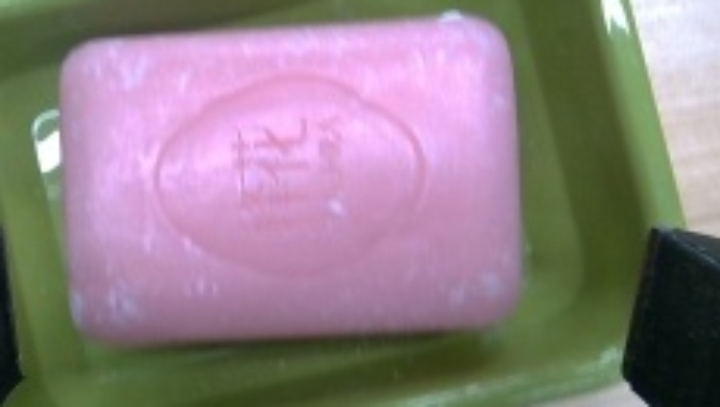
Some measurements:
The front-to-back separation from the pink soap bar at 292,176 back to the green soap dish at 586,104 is 21 mm.
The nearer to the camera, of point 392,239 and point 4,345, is point 4,345.
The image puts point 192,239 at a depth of 107 mm.
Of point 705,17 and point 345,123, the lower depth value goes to point 345,123.
